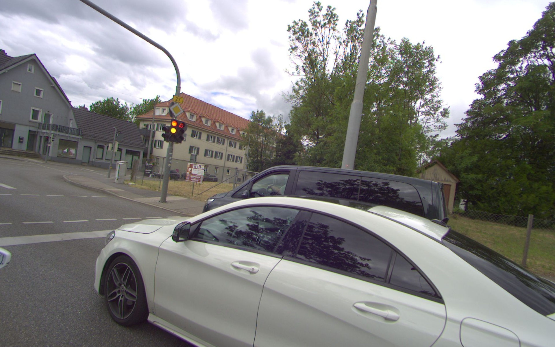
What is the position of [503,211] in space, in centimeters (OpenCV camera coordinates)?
(1515, 195, 1919)

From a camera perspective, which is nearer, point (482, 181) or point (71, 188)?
point (71, 188)

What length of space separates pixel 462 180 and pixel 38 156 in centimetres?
4534

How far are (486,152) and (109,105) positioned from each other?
2078 inches

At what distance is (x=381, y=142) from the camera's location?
12.6m

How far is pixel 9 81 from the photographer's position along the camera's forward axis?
109ft

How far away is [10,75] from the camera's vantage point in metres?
33.2

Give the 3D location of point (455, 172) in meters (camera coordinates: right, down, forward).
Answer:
(13.14, -0.63, 21.18)

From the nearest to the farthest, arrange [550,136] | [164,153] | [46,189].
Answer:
1. [46,189]
2. [550,136]
3. [164,153]

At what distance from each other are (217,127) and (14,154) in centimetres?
3177

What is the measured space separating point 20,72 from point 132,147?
47.4 feet

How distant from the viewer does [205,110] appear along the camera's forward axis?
58.0 meters

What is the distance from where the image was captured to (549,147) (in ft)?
66.5

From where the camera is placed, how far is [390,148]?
1204 cm

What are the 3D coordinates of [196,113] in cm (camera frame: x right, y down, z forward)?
(-1571, -1257, 5482)

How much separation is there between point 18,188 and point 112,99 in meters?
45.6

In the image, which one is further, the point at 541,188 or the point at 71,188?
the point at 541,188

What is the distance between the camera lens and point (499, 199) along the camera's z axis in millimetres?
19536

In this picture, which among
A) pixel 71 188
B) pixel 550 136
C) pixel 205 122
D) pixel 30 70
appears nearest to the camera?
pixel 71 188

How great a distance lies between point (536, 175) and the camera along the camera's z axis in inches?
783

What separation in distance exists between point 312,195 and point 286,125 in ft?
150

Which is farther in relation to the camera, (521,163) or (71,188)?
(521,163)

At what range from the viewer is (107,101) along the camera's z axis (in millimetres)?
49210
